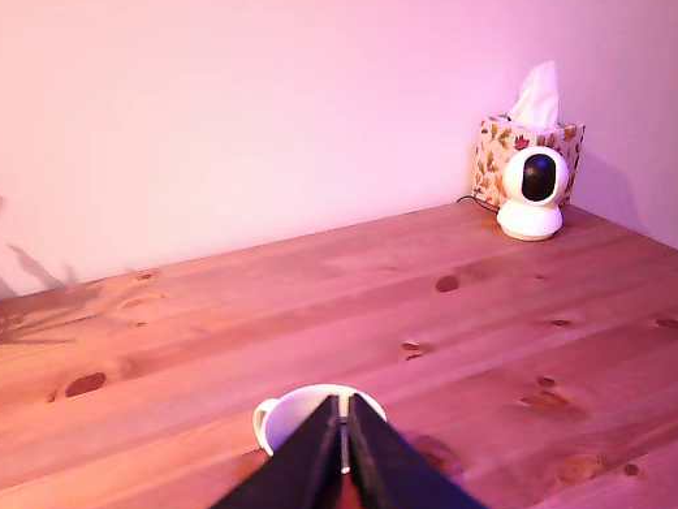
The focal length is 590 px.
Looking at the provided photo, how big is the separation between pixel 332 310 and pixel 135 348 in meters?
0.212

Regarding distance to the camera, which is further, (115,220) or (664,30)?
(664,30)

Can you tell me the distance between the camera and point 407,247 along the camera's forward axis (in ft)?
2.590

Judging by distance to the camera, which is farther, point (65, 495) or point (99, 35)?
point (99, 35)

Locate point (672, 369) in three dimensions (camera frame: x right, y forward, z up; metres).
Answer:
(0.306, 0.550, -0.106)

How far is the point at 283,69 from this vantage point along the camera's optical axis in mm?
727

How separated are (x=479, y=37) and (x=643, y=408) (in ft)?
1.785

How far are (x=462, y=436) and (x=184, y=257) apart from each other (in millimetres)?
452

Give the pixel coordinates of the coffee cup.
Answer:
(290, 414)

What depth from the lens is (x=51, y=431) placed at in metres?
0.489

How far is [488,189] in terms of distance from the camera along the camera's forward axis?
90.2cm

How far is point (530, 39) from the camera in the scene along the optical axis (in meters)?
0.873

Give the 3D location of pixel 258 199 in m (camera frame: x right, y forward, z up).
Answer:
(-0.108, 0.788, 0.073)

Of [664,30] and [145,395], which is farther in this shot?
[664,30]

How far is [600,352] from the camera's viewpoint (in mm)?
574

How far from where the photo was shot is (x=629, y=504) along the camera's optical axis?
415 millimetres

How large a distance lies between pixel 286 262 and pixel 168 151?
19.8cm

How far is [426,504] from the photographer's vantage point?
0.263 ft
